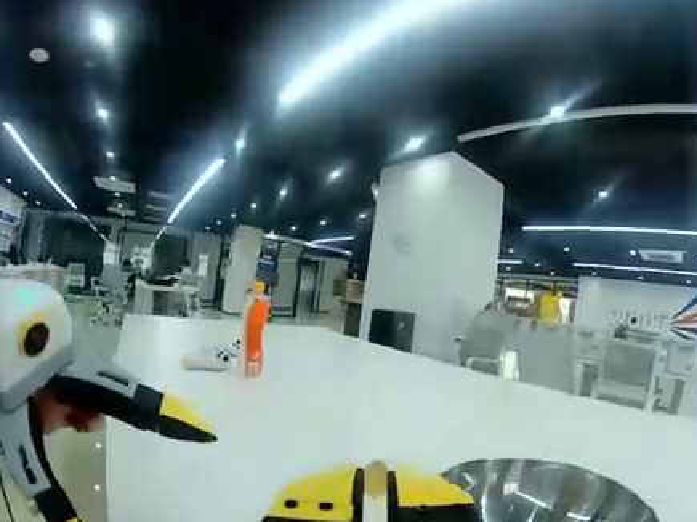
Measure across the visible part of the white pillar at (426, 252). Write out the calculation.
True size ~ 142.8 cm
Opposite edges: (370, 245), (495, 262)
Size in pixels = sqrt((495 - 370)**2 + (262 - 245)**2) = 126 px
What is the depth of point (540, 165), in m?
3.360
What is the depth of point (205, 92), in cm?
266.4
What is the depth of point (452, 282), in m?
3.243
